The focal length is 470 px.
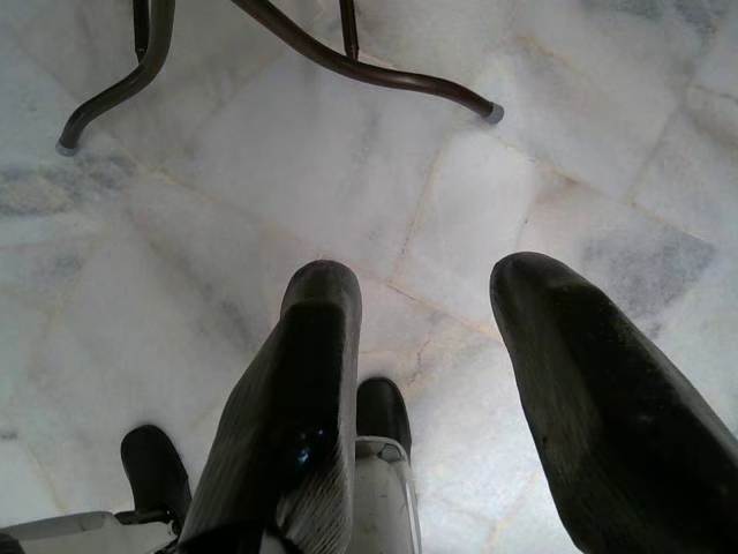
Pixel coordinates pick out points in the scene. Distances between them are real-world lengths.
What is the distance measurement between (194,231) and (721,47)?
81.8 cm

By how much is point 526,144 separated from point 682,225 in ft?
0.816

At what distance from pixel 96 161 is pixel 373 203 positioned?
1.379 feet

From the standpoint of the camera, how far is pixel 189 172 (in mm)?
685

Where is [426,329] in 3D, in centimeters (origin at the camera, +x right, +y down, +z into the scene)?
(8.0, 7.7, 65.4)

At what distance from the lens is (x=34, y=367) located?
67.0cm

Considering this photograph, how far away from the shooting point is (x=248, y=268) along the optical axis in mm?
669

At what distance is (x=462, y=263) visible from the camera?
661mm

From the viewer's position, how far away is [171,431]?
2.142 feet

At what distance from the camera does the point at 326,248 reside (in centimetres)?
66.9

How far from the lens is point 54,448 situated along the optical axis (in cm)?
65.9

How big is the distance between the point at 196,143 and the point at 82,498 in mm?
528

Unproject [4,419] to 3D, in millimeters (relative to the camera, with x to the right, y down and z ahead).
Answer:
(-523, 207, 666)

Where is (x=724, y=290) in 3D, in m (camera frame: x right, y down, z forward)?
(0.500, 0.022, 0.652)

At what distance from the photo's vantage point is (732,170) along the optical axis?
26.21 inches

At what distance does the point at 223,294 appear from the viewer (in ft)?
2.188

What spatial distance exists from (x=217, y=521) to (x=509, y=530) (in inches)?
24.93

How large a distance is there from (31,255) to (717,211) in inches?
39.35
